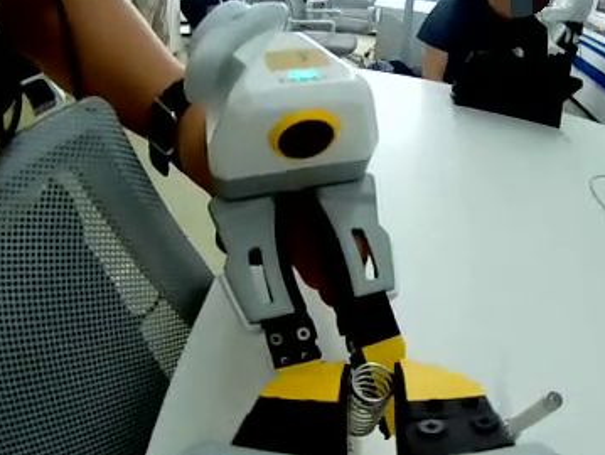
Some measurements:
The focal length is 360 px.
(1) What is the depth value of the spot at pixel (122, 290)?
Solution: about 21.7 cm
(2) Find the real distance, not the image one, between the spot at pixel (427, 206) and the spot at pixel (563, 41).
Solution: about 229.1 cm
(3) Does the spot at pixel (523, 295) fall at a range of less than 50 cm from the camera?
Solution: yes
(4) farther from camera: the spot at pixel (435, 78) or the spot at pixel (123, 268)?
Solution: the spot at pixel (435, 78)
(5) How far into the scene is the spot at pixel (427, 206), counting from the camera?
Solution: about 35.2 cm
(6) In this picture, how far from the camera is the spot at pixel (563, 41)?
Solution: about 159.7 cm
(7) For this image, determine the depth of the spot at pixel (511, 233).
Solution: about 32.1 cm
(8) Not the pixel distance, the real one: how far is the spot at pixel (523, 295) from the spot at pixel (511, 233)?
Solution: about 8.5 cm
